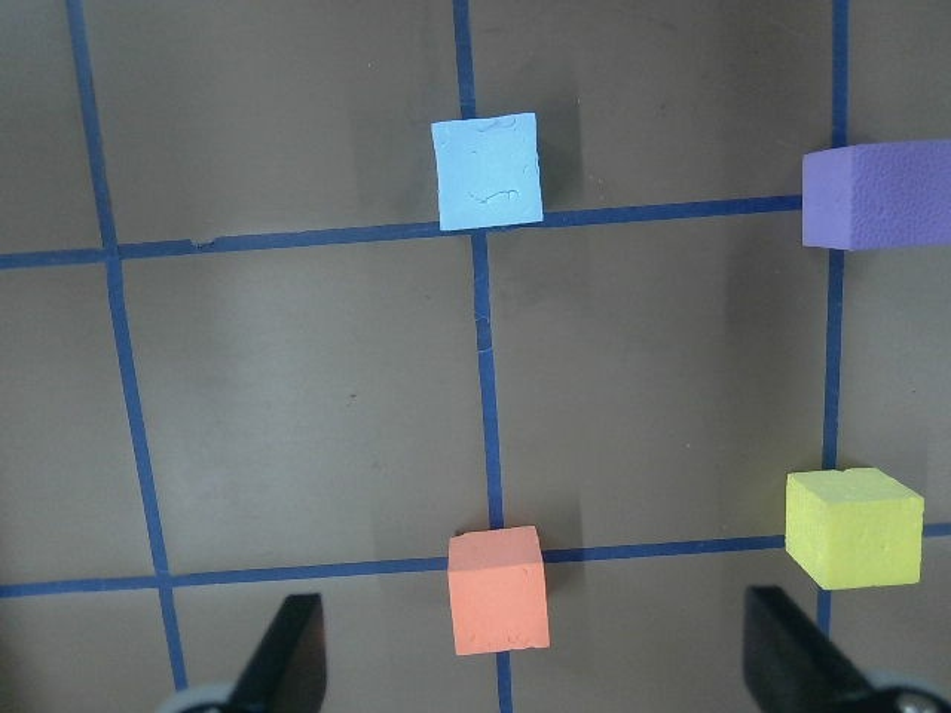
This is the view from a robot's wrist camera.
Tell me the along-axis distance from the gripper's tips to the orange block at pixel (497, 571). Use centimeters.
Approx. 26.7 centimeters

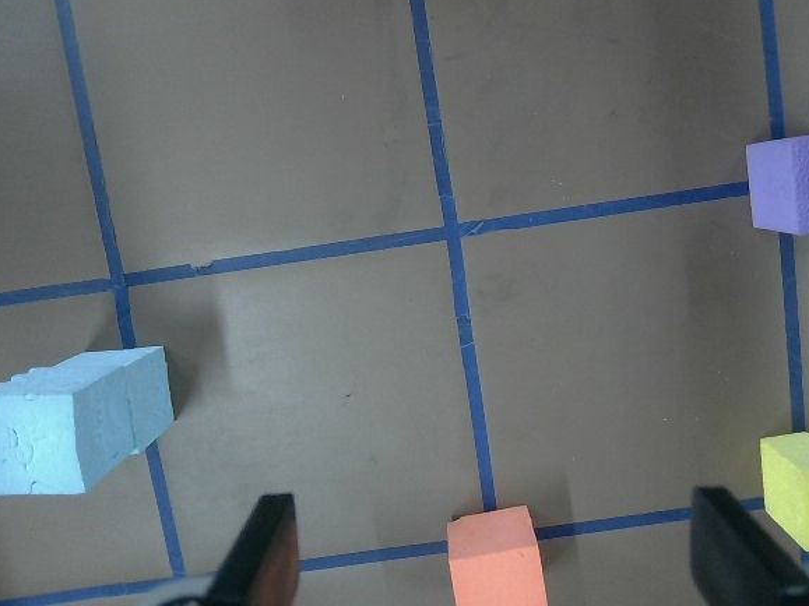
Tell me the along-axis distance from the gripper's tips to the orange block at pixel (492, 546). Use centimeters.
Approx. 27.0 centimeters

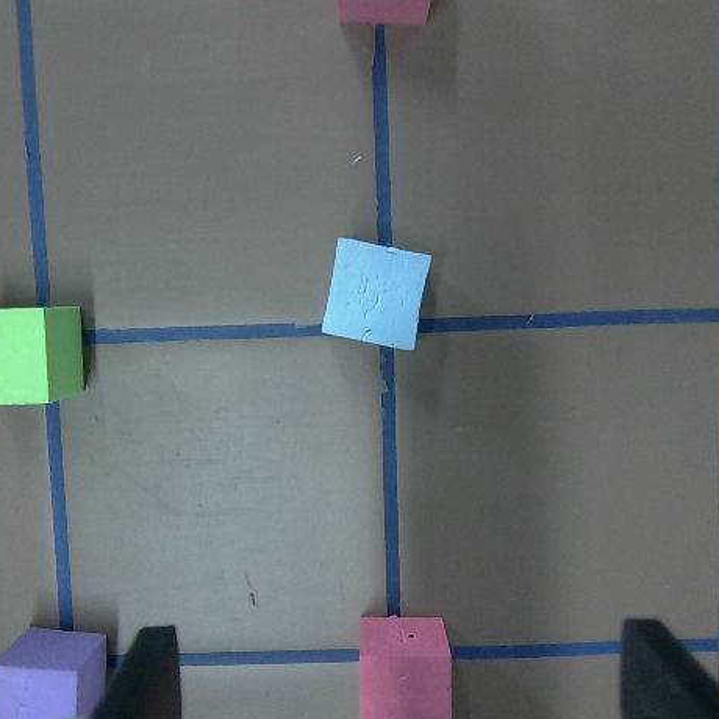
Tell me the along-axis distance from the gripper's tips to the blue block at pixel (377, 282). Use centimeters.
Approx. 30.8 centimeters

